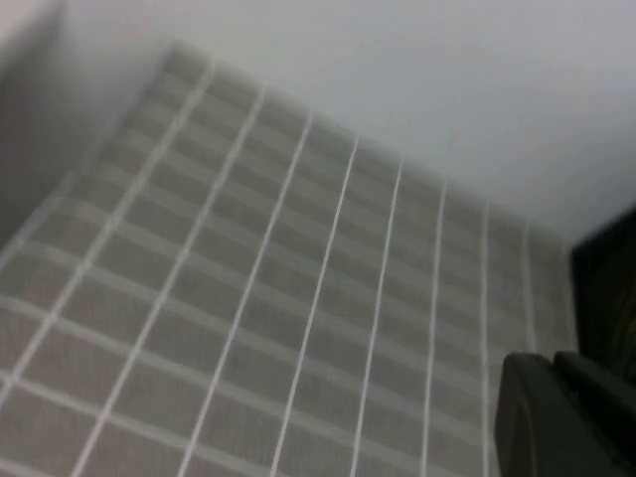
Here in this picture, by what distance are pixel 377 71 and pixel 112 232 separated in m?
0.26

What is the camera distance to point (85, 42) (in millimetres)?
525

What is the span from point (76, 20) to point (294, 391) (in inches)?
14.39

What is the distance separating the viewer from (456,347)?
0.46 metres

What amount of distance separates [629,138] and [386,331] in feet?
0.91

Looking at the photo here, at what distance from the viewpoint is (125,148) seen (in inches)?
16.73

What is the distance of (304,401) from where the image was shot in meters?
0.37

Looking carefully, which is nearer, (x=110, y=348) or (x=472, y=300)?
(x=110, y=348)

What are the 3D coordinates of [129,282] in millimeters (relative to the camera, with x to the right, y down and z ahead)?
(-112, 22, 365)

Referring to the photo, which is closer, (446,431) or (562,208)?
(446,431)

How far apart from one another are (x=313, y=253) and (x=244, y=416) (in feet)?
0.47

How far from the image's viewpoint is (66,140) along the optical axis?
0.62 meters

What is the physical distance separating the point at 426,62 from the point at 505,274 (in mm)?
200

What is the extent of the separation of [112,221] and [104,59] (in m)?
0.22

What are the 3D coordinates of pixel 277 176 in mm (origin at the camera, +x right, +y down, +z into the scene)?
(-29, -56, 479)

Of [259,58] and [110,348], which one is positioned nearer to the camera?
[110,348]

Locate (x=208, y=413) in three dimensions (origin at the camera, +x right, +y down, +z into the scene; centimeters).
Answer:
(-6.0, 9.5, 34.1)

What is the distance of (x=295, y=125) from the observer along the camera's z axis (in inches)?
20.71

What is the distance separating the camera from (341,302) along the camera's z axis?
0.43 m

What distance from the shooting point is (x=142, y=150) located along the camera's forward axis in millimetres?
431

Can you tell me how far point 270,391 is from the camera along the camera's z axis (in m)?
0.37
